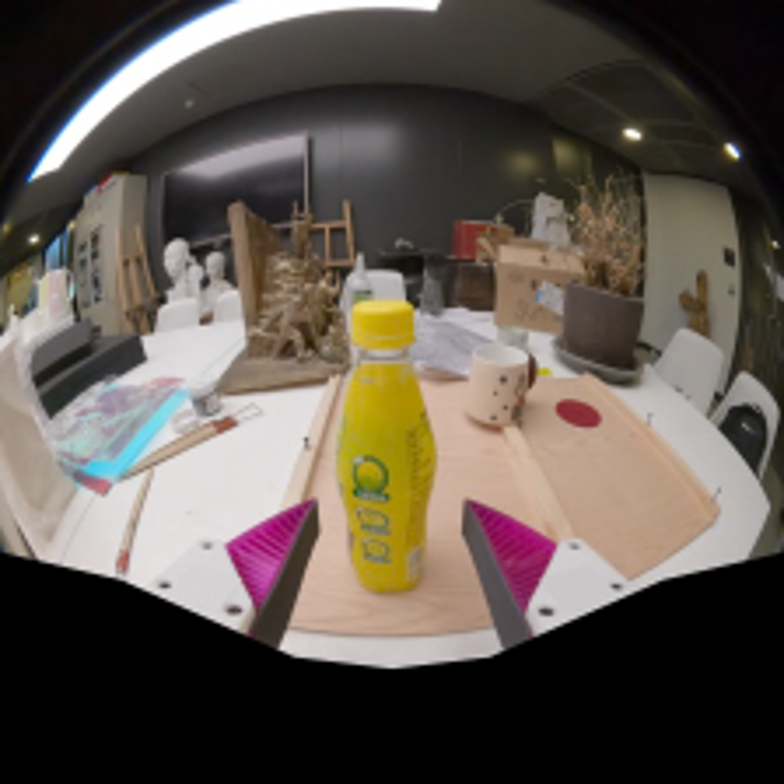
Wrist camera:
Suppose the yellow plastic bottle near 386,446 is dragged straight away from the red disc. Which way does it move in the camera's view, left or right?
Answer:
left
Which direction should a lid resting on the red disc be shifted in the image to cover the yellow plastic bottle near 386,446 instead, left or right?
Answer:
left
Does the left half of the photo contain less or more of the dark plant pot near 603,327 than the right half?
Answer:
less
